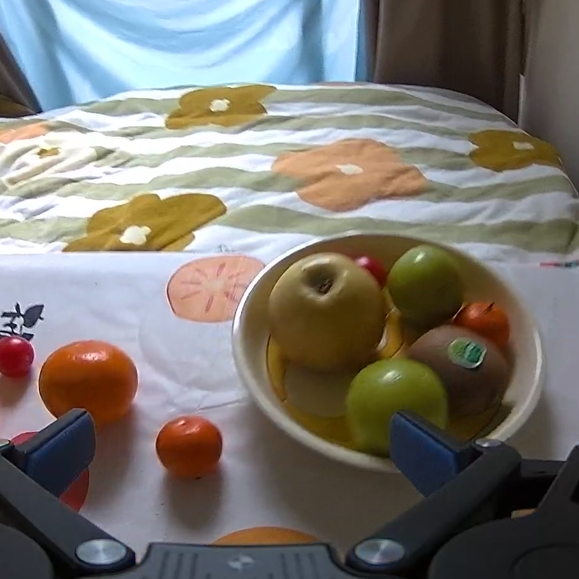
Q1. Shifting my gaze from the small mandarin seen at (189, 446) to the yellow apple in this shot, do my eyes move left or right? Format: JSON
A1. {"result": "right"}

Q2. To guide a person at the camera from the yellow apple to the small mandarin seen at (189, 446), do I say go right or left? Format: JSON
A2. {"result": "left"}

